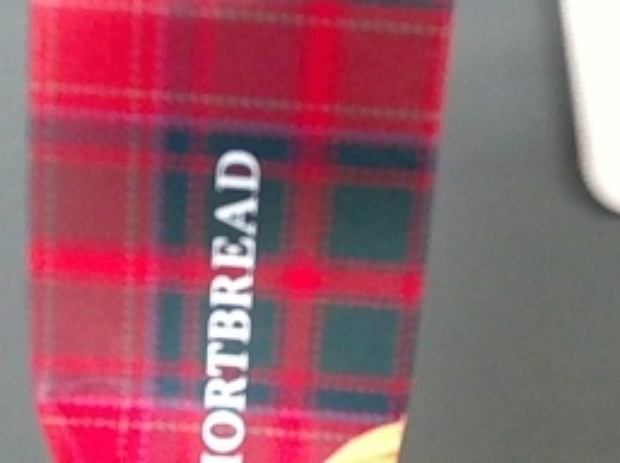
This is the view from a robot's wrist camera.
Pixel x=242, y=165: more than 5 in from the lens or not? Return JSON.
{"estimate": false}

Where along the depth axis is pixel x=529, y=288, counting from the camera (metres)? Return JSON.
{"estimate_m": 0.505}

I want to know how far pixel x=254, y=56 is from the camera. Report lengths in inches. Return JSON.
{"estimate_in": 3.5}

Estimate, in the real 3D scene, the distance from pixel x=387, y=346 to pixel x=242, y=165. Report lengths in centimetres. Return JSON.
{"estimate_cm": 2.5}

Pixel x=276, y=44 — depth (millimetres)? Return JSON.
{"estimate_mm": 90}

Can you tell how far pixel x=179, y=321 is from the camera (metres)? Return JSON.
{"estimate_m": 0.096}

